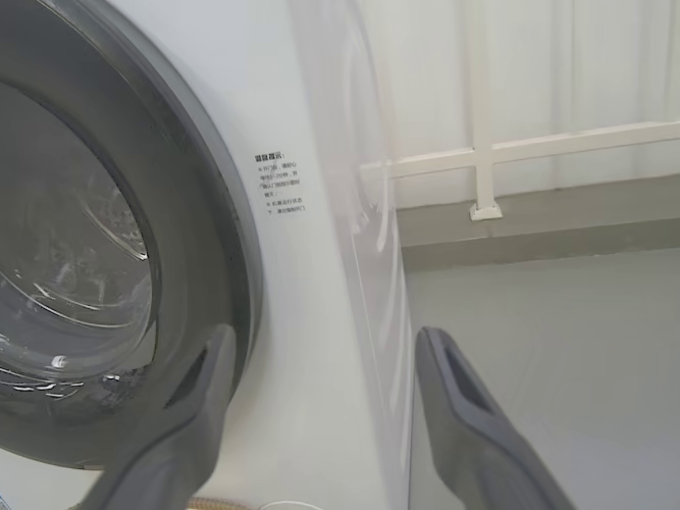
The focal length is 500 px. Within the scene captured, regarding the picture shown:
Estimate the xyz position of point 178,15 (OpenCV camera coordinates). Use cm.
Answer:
(-10.5, -15.4, 32.8)

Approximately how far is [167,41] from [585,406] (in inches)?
29.06

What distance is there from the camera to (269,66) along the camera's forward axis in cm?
33.3

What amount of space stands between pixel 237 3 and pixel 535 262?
1026 mm

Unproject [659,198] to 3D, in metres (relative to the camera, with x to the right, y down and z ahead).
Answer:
(0.733, -0.128, 1.200)

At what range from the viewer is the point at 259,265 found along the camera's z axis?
390 millimetres

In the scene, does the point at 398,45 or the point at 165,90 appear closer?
the point at 165,90

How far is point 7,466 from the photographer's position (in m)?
0.569

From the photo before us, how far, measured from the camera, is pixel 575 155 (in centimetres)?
130.4

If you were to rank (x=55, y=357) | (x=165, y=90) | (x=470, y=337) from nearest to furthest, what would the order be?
(x=165, y=90) < (x=55, y=357) < (x=470, y=337)

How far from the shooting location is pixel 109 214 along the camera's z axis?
1.408 feet

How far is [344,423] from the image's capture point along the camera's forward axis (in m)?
0.454

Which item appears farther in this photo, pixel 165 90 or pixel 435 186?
pixel 435 186

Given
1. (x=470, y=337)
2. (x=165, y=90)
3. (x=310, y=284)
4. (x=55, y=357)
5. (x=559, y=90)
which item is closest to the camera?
(x=165, y=90)

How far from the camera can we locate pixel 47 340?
1.659 feet

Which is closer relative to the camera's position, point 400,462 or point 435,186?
point 400,462

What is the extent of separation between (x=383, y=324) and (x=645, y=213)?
2.905 ft

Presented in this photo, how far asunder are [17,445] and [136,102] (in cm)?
41.0

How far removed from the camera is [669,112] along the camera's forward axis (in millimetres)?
1182

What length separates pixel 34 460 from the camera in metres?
0.499

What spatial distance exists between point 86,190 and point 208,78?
16.5 cm

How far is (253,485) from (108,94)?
404 mm

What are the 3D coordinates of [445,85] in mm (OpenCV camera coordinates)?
(244, -400, 1241)
